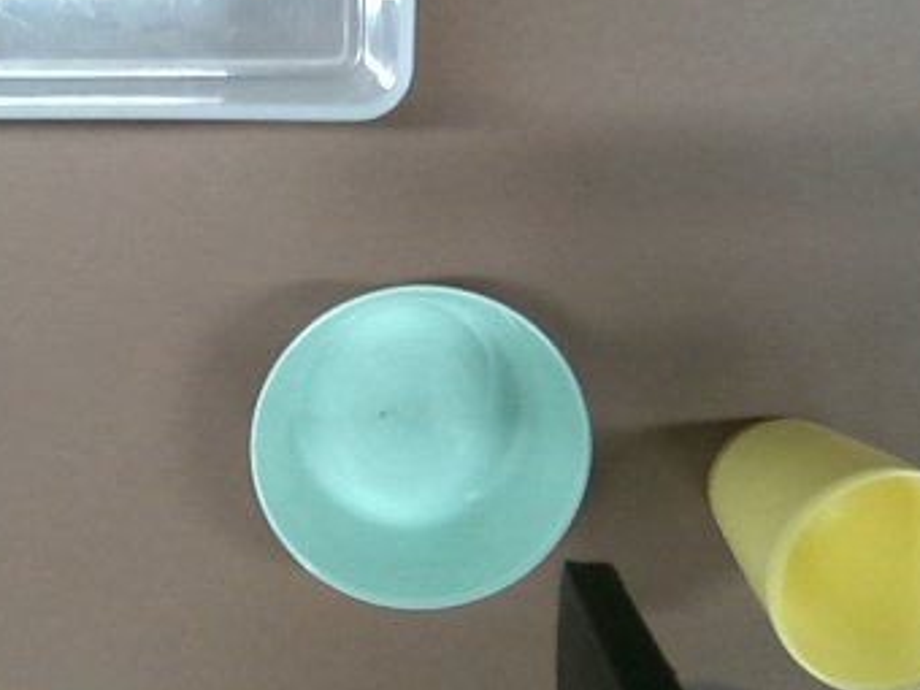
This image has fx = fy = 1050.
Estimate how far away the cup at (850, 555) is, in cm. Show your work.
Actual span ~ 7.6 cm
Opposite edges: (802, 666), (893, 457)
Span in pixels = sqrt((893 - 802)**2 + (666 - 457)**2) = 228 px
Distance = focal length * actual span / span in pixels = 1050 * 7.6 / 228 = 35.0 cm
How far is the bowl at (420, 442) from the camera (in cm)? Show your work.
Actual span ~ 12.2 cm
Opposite edges: (303, 565), (538, 330)
Span in pixels = sqrt((538 - 303)**2 + (565 - 330)**2) = 332 px
Distance = focal length * actual span / span in pixels = 1050 * 12.2 / 332 = 38.6 cm
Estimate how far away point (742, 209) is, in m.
0.401
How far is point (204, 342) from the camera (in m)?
0.410
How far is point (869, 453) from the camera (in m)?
0.358
